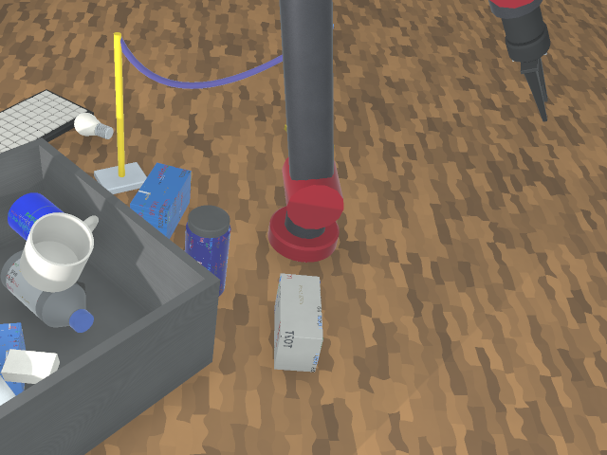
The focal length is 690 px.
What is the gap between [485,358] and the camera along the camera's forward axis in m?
1.088

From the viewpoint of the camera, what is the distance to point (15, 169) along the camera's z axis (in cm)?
104.6

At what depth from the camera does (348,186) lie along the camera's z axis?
54.24 inches

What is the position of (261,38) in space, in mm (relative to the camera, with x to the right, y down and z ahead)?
(-110, -494, 1810)

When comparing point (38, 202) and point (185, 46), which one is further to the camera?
point (185, 46)

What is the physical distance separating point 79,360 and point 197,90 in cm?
91.9

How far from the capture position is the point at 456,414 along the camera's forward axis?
3.278 ft

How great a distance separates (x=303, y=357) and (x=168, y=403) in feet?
0.648

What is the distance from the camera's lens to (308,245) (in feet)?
3.858

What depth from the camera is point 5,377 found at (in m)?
0.844

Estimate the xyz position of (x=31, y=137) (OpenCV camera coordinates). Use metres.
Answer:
(-0.516, -0.170, 1.317)

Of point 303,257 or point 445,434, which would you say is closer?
point 445,434

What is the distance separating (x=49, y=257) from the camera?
95.9cm

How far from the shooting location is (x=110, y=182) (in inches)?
49.41

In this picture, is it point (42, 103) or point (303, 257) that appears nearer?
point (303, 257)

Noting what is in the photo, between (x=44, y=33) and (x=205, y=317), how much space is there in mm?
1064

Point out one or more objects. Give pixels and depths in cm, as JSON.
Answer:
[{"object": "bulb", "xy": [92, 126], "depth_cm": 134.7}, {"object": "box", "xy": [163, 197], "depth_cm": 115.5}, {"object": "bottle", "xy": [47, 302], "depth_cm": 93.9}, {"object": "jar", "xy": [209, 240], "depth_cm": 100.6}]

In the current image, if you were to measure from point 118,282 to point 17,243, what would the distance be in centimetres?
19.3
